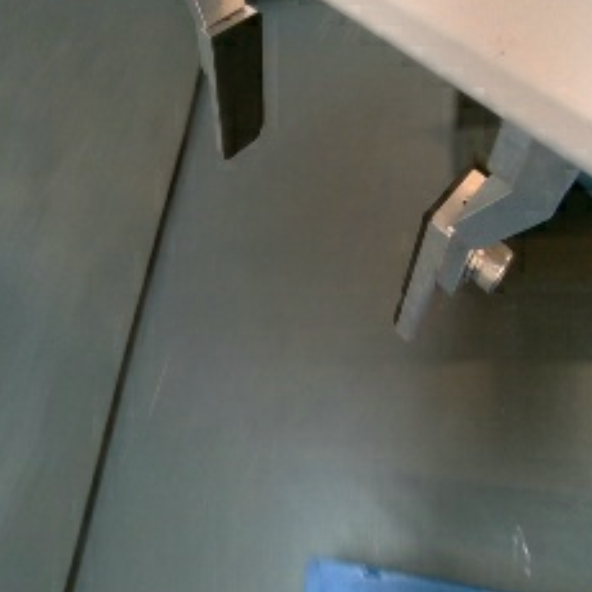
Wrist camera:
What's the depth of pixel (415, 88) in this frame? approximately 28.2 cm
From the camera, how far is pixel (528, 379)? approximately 20.0 cm
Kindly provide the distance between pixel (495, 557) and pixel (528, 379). approximately 6.6 cm
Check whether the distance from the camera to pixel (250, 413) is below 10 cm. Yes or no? no
